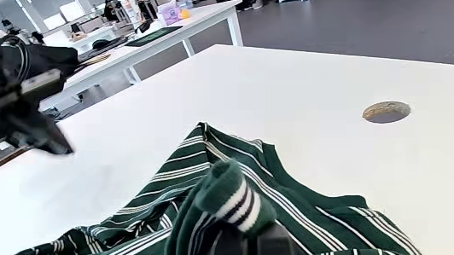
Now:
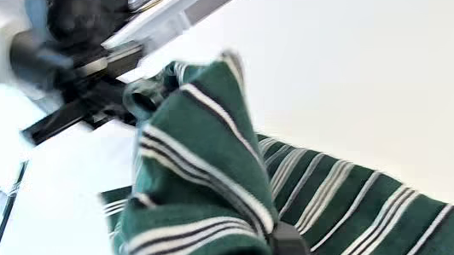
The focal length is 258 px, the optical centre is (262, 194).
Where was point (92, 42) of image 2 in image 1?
moved
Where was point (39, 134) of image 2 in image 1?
moved
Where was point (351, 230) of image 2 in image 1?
moved
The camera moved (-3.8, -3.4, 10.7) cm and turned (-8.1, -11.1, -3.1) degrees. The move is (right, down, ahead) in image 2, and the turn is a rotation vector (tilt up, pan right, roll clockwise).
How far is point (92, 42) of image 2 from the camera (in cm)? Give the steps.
Same point in image 1: it moved, so can't triangulate
Estimated depth ≈ 22.2 cm
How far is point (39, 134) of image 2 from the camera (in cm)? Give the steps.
Same point in image 1: it moved, so can't triangulate
Estimated depth ≈ 21.4 cm
